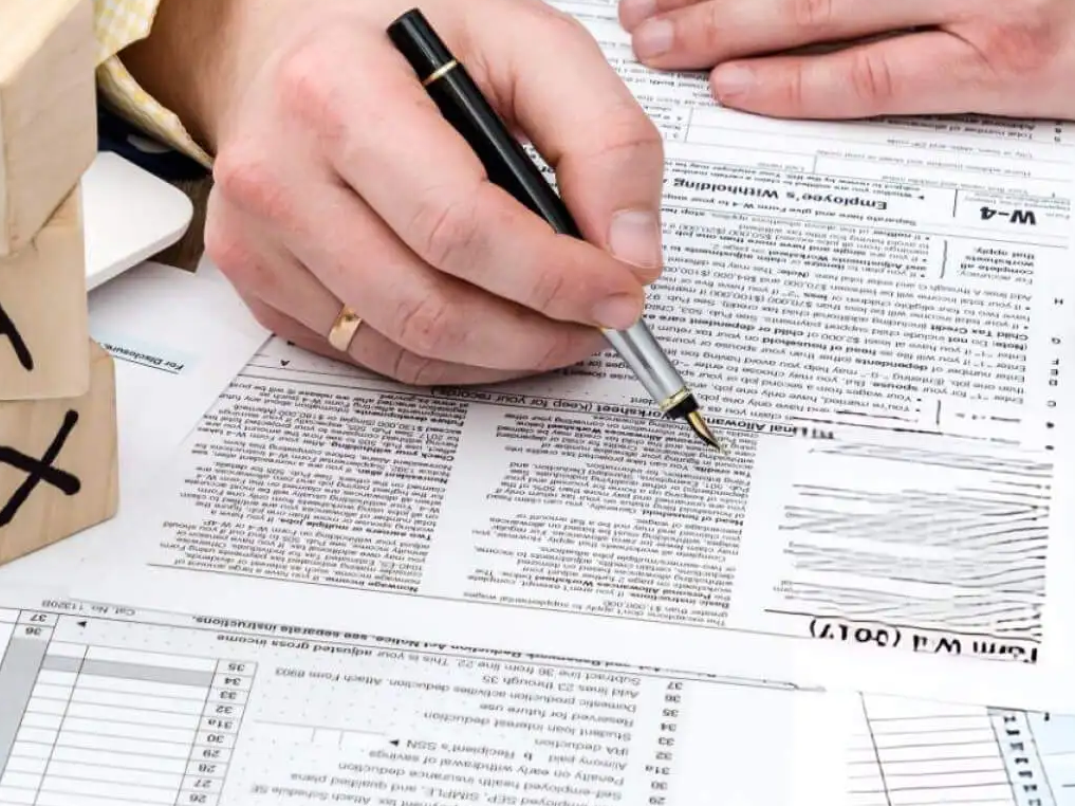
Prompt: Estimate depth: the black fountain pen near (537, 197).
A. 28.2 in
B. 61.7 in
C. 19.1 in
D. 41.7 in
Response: A.

